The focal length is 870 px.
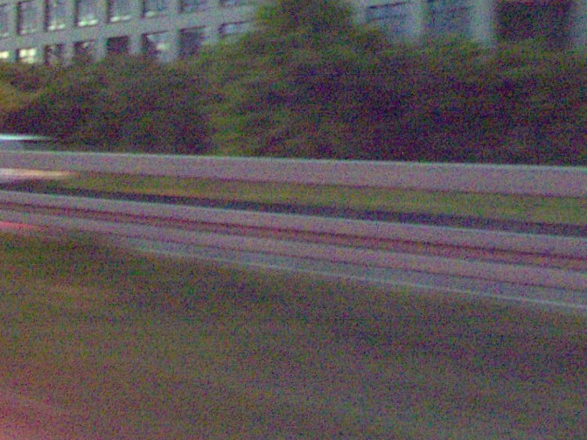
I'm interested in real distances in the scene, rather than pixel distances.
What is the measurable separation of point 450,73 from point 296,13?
5978 mm

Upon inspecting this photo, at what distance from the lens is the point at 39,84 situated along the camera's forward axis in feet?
159

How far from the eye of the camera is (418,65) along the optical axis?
31008mm

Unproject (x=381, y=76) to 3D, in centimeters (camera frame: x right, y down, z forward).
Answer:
(324, -512, 3180)

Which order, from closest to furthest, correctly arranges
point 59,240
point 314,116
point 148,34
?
point 59,240 < point 314,116 < point 148,34

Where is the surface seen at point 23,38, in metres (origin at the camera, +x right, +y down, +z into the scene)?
(-19.82, -12.87, 62.15)

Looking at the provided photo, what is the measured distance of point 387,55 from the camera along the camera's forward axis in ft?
105

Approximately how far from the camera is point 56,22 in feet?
216

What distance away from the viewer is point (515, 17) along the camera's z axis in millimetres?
40344

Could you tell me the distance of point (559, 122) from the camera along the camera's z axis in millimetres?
29785

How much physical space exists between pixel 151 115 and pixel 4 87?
41.9 feet

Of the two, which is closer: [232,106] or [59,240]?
[59,240]

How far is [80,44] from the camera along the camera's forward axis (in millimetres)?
57695

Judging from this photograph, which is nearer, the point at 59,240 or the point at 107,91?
the point at 59,240

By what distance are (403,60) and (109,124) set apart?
16367 mm

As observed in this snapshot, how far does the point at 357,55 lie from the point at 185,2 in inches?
1011

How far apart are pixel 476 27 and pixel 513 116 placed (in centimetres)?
1063

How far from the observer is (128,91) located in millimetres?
37859

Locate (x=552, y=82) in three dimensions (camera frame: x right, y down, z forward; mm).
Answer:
(8762, -4525, 29571)

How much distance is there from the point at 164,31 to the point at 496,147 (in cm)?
2801

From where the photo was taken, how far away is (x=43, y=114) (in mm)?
45821

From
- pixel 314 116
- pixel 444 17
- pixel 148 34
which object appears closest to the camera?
pixel 314 116
